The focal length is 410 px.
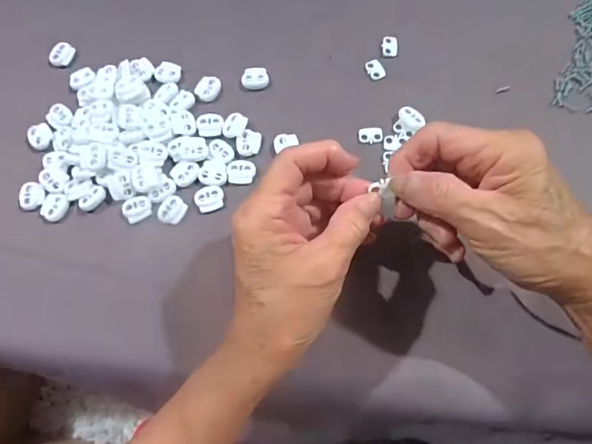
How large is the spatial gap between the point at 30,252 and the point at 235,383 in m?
0.330

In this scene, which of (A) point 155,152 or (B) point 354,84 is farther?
(B) point 354,84

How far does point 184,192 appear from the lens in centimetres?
32.3

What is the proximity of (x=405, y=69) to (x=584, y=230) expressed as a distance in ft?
1.864

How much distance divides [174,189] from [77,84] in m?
0.133

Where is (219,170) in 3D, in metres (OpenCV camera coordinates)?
(-0.059, -0.040, 0.321)

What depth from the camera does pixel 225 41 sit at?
70.8cm

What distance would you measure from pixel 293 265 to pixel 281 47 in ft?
2.021

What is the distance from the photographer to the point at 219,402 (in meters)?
0.220

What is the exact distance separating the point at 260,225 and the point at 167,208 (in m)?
0.126

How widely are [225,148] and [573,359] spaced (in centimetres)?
28.6

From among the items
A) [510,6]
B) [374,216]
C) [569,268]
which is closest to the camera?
[569,268]

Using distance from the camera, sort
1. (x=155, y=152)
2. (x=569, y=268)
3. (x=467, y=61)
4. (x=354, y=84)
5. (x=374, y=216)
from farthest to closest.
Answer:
(x=354, y=84) → (x=467, y=61) → (x=155, y=152) → (x=374, y=216) → (x=569, y=268)

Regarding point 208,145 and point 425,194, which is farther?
point 208,145

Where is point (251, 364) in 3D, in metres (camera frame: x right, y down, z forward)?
(-0.024, 0.075, 0.220)

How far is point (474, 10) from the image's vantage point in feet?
2.014

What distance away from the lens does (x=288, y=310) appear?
0.213 meters

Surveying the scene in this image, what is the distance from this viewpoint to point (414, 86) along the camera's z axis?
2.318 ft

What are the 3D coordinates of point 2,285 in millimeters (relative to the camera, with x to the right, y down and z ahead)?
(-288, 62, 405)

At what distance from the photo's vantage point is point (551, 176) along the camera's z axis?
0.682 feet

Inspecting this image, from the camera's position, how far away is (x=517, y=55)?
1.938ft

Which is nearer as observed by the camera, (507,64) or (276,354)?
(276,354)

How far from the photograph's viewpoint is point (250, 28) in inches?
27.98
